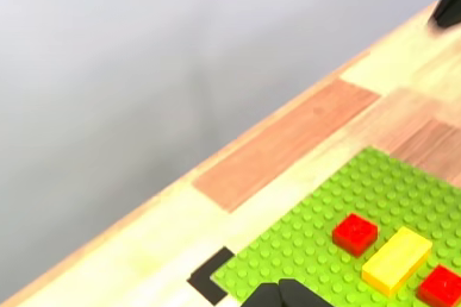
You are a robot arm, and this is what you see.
[request] Right or left: which way would the yellow brick @ column 399, row 257 need to move to be horizontally centred in the frame?
[reply] left
[request] Does the yellow brick @ column 399, row 257 span more than 8 centimeters in width? (Y/N)
[reply] N.
